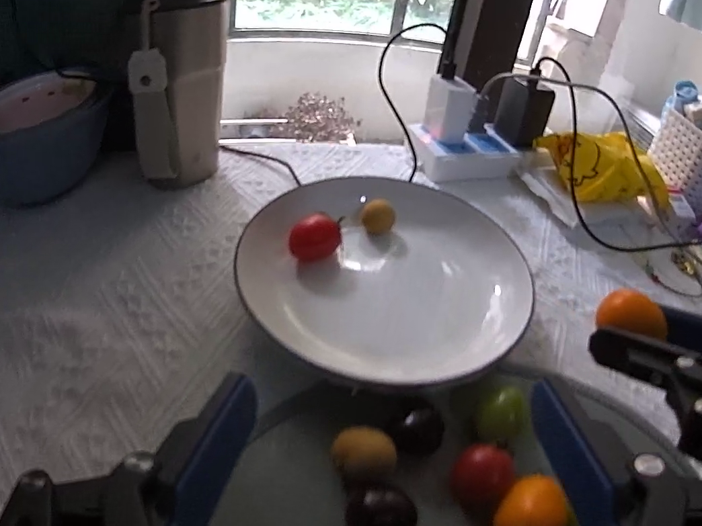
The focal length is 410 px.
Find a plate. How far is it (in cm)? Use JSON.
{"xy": [460, 269], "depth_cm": 27.7}
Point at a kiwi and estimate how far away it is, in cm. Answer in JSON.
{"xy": [363, 451], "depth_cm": 15.8}
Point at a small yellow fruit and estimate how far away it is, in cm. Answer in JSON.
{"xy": [378, 215], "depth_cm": 28.0}
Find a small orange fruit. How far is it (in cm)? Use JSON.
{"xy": [529, 511], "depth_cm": 14.0}
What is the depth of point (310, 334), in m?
0.217
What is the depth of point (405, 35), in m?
1.683
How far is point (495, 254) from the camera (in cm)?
27.1
